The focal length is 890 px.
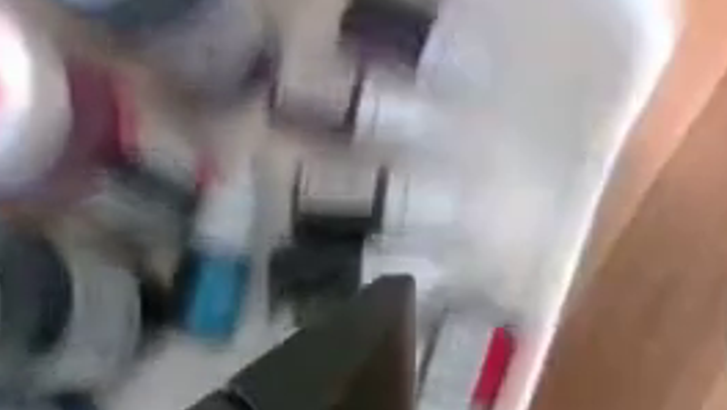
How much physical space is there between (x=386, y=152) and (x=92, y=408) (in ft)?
0.33

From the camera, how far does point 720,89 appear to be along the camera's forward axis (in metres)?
0.24

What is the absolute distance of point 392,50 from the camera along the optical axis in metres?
0.23

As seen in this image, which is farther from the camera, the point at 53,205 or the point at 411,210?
the point at 411,210

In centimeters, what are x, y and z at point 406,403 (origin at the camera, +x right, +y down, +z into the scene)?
(0.5, 2.2, 9.9)

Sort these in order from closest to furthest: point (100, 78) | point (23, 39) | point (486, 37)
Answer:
point (23, 39) < point (100, 78) < point (486, 37)

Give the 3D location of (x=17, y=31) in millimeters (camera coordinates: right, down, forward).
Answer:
(-57, -29, 160)

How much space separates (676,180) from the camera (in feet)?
0.78

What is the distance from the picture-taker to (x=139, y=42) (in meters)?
0.20

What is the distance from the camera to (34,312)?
18.3 centimetres

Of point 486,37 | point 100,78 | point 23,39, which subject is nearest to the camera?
point 23,39

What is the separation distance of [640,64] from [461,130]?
0.08m

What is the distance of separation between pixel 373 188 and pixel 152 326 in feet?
0.21

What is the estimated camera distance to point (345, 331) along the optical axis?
0.292 ft

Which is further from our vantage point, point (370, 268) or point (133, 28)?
point (370, 268)

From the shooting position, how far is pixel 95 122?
0.18 meters

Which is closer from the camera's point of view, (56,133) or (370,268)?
(56,133)

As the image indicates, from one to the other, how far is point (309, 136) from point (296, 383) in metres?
0.17

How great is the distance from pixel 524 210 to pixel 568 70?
4.1 cm

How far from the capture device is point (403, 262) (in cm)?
23.9

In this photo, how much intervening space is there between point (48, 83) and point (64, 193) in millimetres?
32

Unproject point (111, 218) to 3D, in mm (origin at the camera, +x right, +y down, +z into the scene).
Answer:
(-55, 3, 211)

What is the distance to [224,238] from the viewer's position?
0.769 feet
